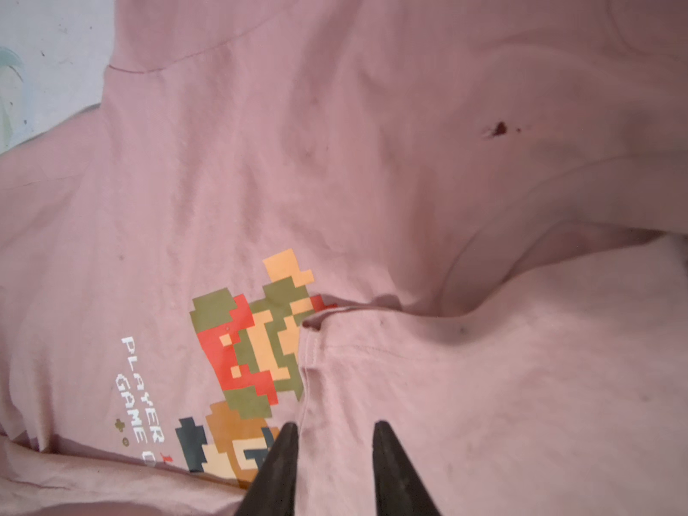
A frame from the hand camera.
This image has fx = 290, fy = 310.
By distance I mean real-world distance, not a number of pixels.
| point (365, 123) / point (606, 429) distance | 0.171 m |
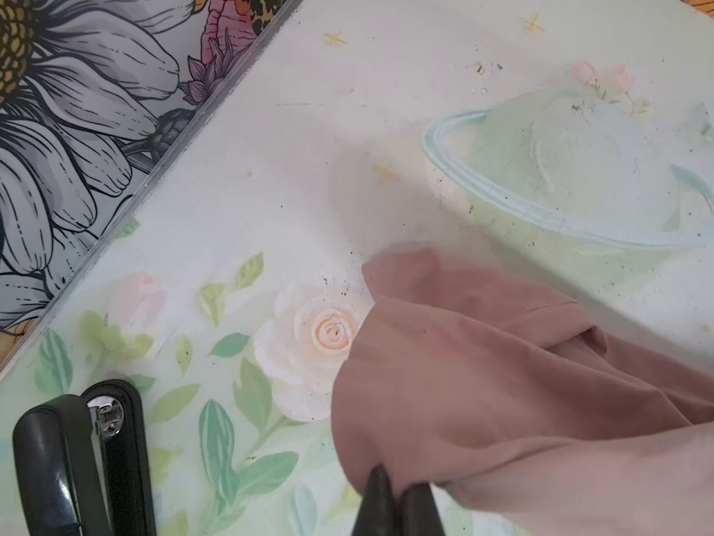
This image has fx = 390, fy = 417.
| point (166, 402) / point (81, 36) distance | 0.233 m |
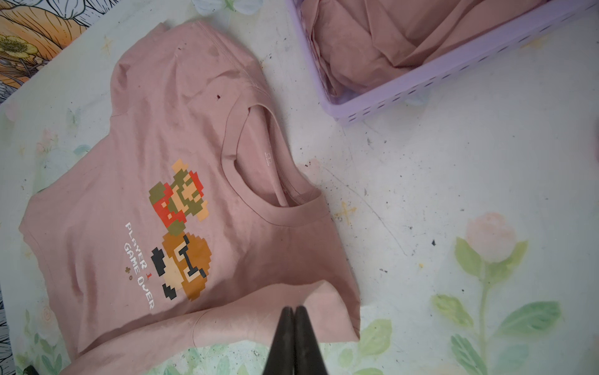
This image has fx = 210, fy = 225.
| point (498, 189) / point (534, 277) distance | 0.084 m |
